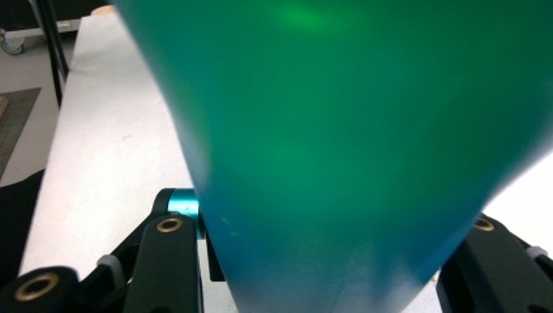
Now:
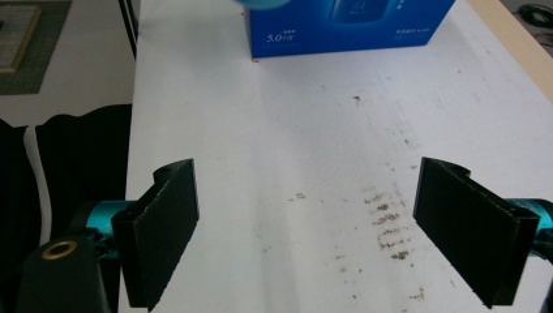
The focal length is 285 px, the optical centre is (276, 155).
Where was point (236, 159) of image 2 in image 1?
hidden
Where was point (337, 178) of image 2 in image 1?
hidden
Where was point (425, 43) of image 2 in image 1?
hidden
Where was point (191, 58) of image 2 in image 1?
[135, 84]
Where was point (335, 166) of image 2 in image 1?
hidden
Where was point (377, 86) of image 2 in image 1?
hidden
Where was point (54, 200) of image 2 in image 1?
out of view
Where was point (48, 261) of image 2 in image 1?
on the gripper
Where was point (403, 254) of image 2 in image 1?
hidden
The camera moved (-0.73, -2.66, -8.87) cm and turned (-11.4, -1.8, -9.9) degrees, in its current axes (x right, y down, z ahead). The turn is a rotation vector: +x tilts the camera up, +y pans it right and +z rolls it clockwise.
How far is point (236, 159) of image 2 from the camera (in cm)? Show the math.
Same point in image 1: hidden, so can't triangulate
Depth ~ 29.0 cm
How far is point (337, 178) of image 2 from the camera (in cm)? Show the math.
Same point in image 1: hidden, so can't triangulate
Depth ~ 28.6 cm
